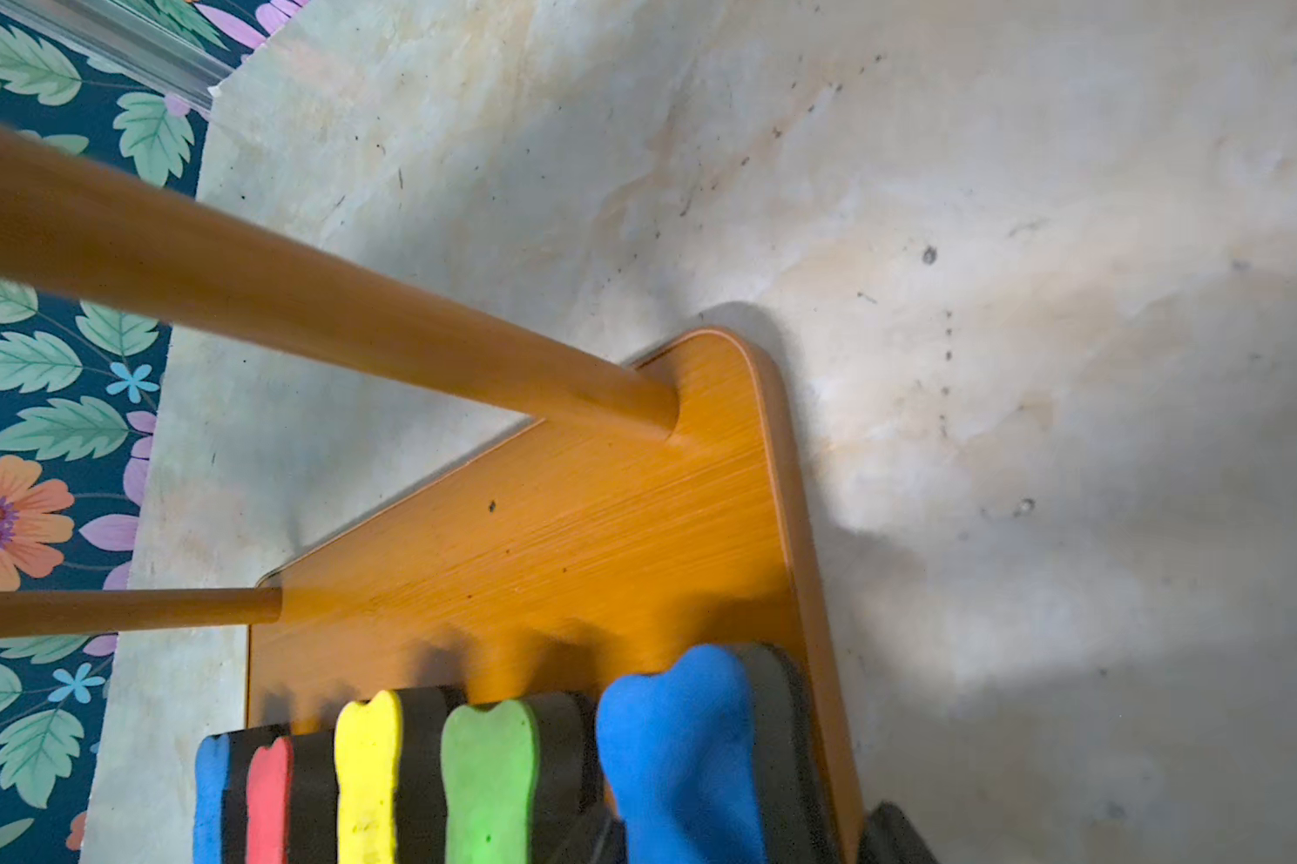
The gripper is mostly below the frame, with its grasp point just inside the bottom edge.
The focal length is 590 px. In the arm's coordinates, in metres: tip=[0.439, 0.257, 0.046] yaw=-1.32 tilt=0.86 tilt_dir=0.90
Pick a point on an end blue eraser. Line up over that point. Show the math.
End blue eraser: pixel (692, 789)
Spot straight below the gripper: (725, 835)
Offset right in the picture ≈ -0.006 m
Offset up in the picture ≈ 0.006 m
Picture right, in the arm's axes = (cos(yaw), sin(yaw)) = (cos(-1.32), sin(-1.32)) = (0.248, -0.969)
Picture up, in the arm's axes = (-sin(yaw), cos(yaw)) = (0.969, 0.248)
Move = offset right × picture right + offset up × picture up = -0.006 × (0.248, -0.969) + 0.006 × (0.969, 0.248) = (0.004, 0.007) m
New position = tip + move = (0.439, 0.257) + (0.004, 0.007) = (0.443, 0.264) m
Length of the move = √(0.004² + 0.007²) = 0.008 m
Lined up before the move (within 0.02 m)? 0.008 < 0.02, so yes
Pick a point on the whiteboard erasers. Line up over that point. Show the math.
Whiteboard erasers: pixel (371, 835)
Spot straight below the gripper: (725, 835)
Offset right in the picture ≈ -0.124 m
Offset up in the picture ≈ -0.025 m
Picture right, in the arm's axes = (cos(yaw), sin(yaw)) = (cos(-1.32), sin(-1.32)) = (0.248, -0.969)
Picture up, in the arm's axes = (-sin(yaw), cos(yaw)) = (0.969, 0.248)
Move = offset right × picture right + offset up × picture up = -0.124 × (0.248, -0.969) + (-0.025) × (0.969, 0.248) = (-0.055, 0.114) m
New position = tip + move = (0.439, 0.257) + (-0.055, 0.114) = (0.384, 0.371) m
Length of the move = √((-0.055)² + 0.114²) = 0.127 m
Lined up before the move (within 0.02 m)? 0.127 ≥ 0.02, so no
